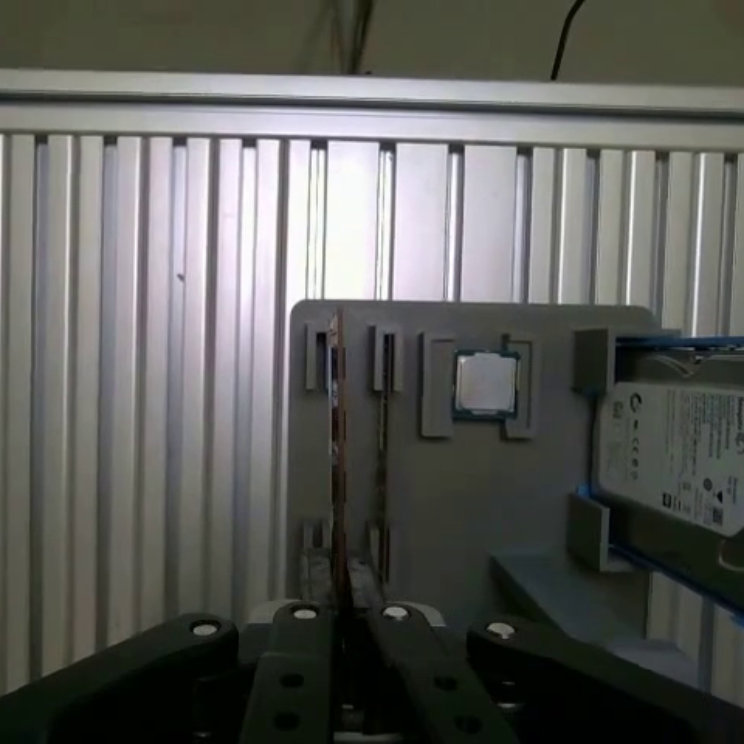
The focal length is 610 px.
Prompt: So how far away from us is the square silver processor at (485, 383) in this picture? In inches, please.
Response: About 13.1 inches

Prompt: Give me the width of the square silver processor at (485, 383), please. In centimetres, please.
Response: About 3.4 centimetres

